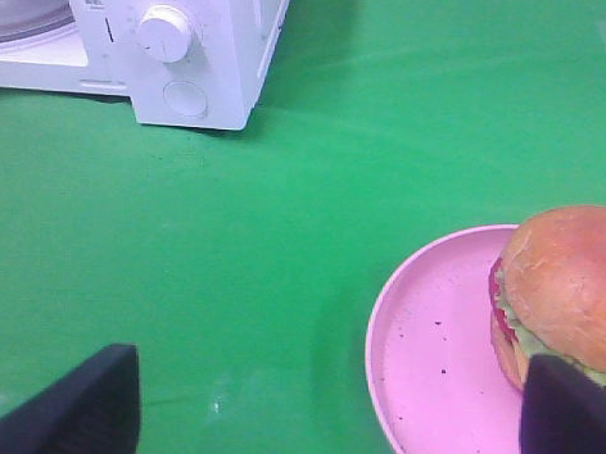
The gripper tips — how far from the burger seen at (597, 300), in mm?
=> 261 mm.
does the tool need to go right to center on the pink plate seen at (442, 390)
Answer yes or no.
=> Yes.
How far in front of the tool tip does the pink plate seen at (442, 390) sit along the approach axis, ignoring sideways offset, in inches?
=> 9.3 in.
